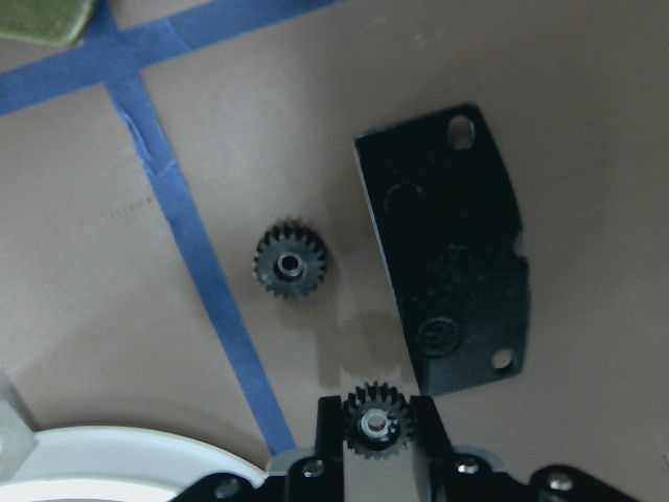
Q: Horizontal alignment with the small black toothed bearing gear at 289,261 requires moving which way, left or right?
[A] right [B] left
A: B
